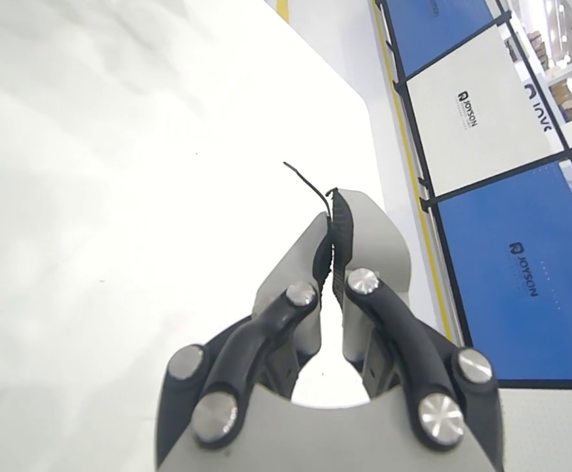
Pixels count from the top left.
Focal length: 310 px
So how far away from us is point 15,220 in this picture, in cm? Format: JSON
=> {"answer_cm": 21.2}
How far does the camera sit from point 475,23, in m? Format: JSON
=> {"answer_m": 2.206}
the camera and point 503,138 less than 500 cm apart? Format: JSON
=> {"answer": true}
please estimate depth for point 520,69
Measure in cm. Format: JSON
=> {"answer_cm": 192.0}
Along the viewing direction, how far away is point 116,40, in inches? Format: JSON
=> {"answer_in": 11.3}
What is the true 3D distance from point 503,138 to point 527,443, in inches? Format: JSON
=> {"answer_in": 78.8}
